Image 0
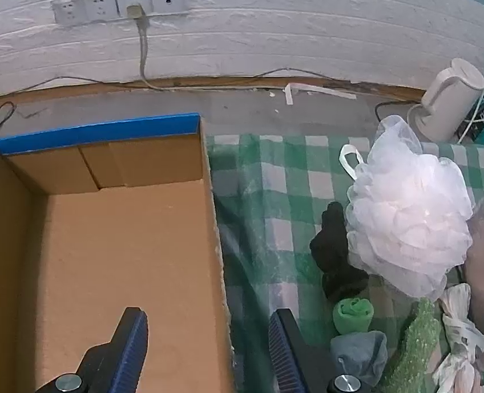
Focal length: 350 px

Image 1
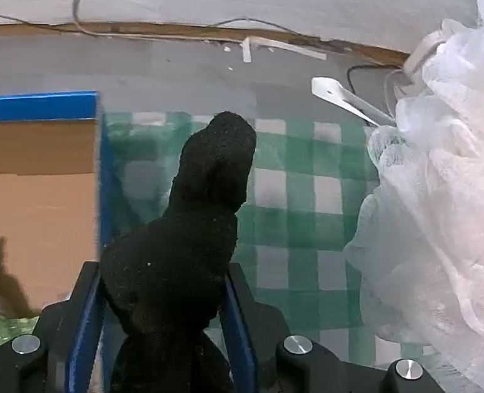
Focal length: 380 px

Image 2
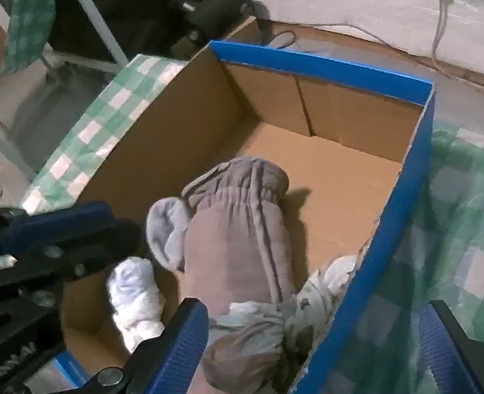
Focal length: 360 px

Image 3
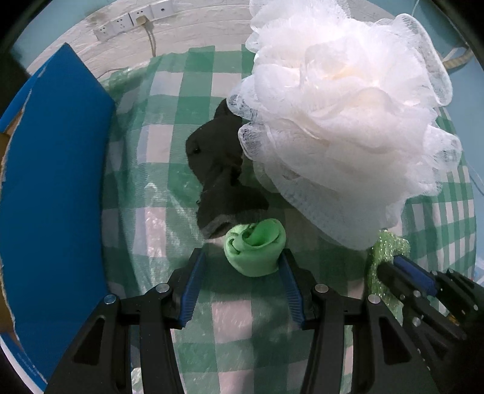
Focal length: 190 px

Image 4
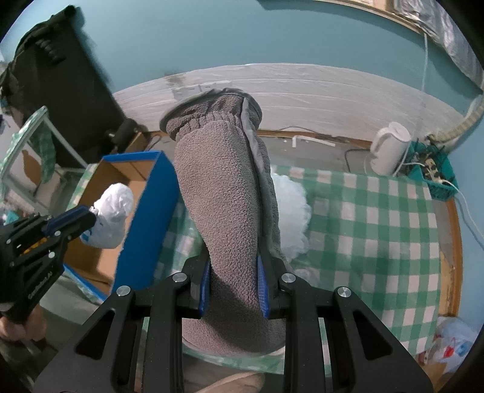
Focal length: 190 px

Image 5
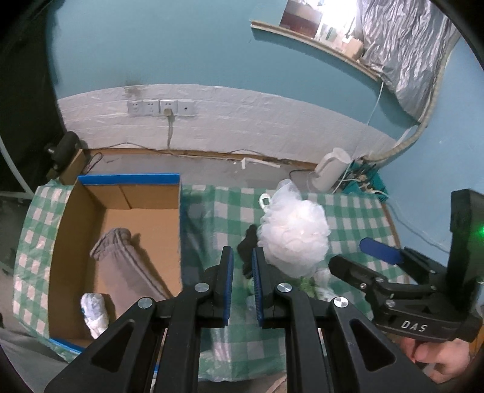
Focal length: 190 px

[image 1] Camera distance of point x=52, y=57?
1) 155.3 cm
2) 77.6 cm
2
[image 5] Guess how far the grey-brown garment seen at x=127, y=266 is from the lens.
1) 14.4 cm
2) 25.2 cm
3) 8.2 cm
2
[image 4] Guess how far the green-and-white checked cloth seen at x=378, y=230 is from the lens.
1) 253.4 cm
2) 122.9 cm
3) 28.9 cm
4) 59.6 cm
3
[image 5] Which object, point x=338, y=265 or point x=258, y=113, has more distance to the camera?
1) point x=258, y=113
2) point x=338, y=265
1
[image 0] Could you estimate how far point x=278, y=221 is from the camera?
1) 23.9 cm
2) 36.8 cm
2
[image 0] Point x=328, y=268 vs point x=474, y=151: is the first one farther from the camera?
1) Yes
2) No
2
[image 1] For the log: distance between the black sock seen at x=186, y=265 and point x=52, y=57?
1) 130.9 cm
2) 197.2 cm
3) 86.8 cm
3
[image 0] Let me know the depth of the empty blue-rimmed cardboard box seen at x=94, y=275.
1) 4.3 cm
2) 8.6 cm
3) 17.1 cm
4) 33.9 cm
4
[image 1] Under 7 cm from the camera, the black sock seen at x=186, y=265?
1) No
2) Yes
1
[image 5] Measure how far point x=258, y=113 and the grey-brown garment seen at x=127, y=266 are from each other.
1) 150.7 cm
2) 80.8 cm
2
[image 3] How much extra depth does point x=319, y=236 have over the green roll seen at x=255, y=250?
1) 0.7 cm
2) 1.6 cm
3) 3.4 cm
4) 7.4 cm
3
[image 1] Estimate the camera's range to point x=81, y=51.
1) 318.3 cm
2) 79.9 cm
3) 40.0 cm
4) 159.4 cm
2
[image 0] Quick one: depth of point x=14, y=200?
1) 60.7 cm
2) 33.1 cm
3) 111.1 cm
2
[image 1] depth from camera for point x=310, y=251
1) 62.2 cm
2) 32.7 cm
2
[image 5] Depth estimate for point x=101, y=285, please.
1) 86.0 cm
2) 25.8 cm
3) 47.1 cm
2
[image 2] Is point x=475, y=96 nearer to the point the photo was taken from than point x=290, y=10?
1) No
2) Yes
2
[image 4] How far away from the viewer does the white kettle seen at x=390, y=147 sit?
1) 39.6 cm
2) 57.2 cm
2
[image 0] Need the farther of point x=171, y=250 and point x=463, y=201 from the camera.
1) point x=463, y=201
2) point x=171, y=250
2
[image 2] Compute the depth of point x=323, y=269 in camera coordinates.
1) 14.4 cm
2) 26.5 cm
2
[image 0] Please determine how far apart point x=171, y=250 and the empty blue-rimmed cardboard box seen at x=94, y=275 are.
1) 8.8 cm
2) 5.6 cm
1
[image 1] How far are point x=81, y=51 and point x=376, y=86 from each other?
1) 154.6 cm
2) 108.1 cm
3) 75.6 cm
3
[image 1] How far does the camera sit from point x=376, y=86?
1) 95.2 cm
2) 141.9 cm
1
